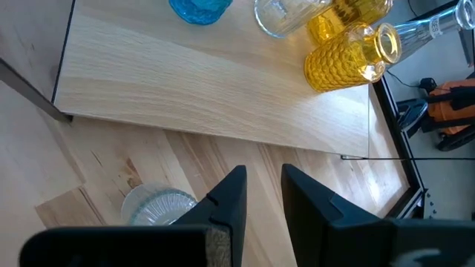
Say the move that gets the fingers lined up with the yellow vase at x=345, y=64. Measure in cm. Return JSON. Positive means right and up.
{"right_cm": 11, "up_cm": 3}

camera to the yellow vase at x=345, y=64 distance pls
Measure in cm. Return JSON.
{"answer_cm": 27}

